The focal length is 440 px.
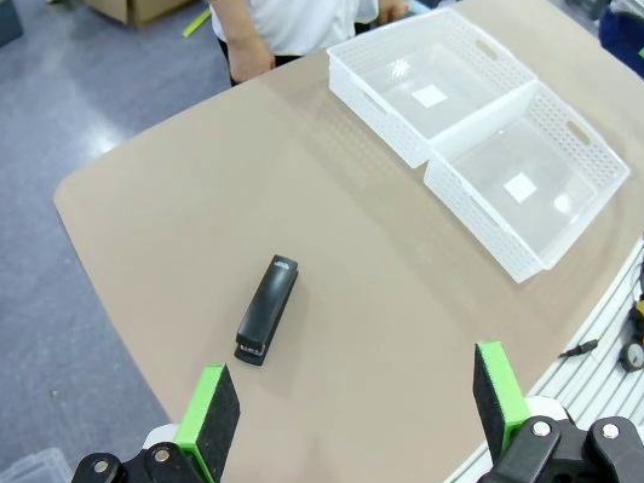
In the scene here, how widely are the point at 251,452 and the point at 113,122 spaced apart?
1.75m

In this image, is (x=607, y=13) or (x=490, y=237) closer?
(x=490, y=237)

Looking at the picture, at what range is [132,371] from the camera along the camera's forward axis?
1288mm

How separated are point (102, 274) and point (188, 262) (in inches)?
4.34

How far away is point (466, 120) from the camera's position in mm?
562

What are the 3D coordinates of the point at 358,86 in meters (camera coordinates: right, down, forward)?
(0.052, -0.214, 0.582)

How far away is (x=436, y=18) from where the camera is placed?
69.0 centimetres

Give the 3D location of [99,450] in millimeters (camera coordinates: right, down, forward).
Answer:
(-694, 660, 1149)

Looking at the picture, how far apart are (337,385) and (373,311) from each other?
0.10 meters

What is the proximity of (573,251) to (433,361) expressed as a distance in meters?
0.29

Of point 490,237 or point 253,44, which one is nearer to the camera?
point 490,237

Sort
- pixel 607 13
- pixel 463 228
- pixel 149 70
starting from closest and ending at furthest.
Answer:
pixel 463 228
pixel 607 13
pixel 149 70

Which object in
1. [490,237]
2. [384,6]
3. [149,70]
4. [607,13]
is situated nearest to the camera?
[490,237]

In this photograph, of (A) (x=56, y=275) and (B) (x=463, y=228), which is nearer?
(B) (x=463, y=228)

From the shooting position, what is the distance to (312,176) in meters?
0.58

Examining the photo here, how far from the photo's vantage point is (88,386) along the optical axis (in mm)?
1240

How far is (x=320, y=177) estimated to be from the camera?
0.58 meters

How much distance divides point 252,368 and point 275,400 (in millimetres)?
43

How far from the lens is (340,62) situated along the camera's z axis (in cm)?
58.8

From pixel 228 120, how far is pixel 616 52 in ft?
2.33

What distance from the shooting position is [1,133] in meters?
1.68

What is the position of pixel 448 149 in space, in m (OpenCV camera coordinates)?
(0.173, -0.126, 0.576)

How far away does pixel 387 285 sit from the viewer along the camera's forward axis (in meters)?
0.52
